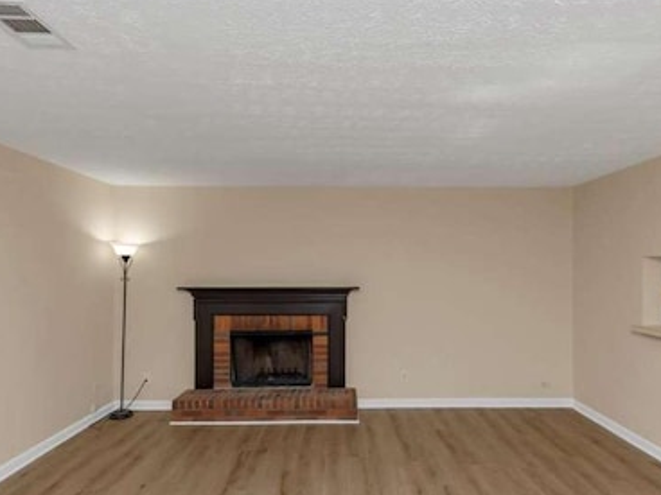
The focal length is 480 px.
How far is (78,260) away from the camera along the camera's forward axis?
15.5ft

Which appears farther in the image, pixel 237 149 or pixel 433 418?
pixel 433 418

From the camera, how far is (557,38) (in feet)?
6.19

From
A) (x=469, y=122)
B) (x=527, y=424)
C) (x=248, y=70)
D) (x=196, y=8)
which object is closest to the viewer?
(x=196, y=8)

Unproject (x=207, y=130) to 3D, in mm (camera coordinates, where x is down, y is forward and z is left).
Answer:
(-746, 3215, 780)

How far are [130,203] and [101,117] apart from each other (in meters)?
2.60

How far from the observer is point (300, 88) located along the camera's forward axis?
246 cm

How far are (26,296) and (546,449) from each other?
14.5ft

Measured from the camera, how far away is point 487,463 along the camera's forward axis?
364cm

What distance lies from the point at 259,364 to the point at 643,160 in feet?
13.9

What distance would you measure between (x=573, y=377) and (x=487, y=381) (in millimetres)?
952

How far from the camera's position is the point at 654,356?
3.81 meters

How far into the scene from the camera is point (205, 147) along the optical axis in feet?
12.0

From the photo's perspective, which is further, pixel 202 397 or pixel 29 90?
pixel 202 397

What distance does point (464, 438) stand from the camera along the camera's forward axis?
166 inches

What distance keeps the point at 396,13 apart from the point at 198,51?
84cm

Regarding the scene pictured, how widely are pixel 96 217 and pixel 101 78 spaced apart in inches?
119

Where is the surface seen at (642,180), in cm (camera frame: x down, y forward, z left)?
(-57, 406, -268)

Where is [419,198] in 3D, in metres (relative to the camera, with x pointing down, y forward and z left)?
(-0.54, 5.40, -1.01)

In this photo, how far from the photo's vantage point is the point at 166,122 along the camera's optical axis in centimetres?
308

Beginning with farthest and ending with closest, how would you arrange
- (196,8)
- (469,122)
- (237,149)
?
1. (237,149)
2. (469,122)
3. (196,8)

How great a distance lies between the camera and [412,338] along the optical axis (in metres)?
5.31

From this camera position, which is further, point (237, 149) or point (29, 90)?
point (237, 149)
